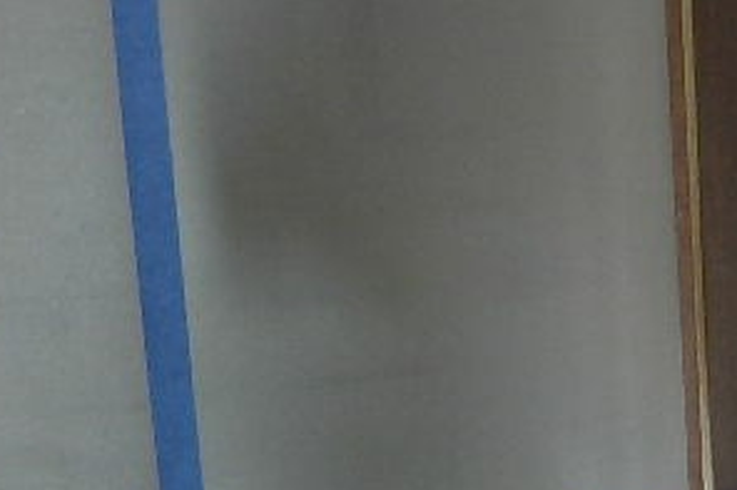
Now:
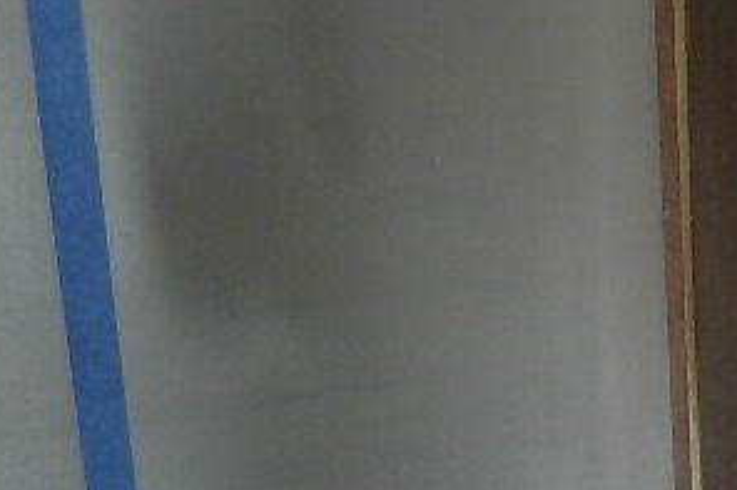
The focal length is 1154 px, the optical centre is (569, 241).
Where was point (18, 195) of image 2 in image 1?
[103, 195]
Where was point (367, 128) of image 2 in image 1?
[408, 137]
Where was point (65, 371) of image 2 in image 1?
[141, 352]
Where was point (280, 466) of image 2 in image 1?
[328, 442]
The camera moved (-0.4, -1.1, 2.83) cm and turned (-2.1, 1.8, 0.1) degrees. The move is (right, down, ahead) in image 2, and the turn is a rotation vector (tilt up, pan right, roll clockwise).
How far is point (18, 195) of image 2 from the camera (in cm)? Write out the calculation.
Same point in image 1: (103, 195)
Lens distortion: small
Without the rotation = (103, 195) rotated by (2.1, -1.8, -0.1) degrees = (59, 153)
Disparity in y = 153 - 195 = -42 px
Pixels from centre = 153 - 241 = -88 px
Depth = (focal length × move down - pixels from centre × move ahead) / disparity = (1154 × (-1.1) - (-88) × 2.83) / (-42) = (-1269.4 - (-249.04)) / (-42) = -1020.36 / (-42) = 24.3 cm
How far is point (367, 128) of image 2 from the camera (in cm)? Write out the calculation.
Same point in image 1: (408, 137)
Lens distortion: small
Without the rotation = (408, 137) rotated by (2.1, -1.8, -0.1) degrees = (370, 94)
Disparity in y = 94 - 128 = -34 px
Pixels from centre = 94 - 241 = -147 px
Depth = (focal length × move down - pixels from centre × move ahead) / disparity = (1154 × (-1.1) - (-147) × 2.83) / (-34) = (-1269.4 - (-416.01)) / (-34) = -853.39 / (-34) = 25.1 cm
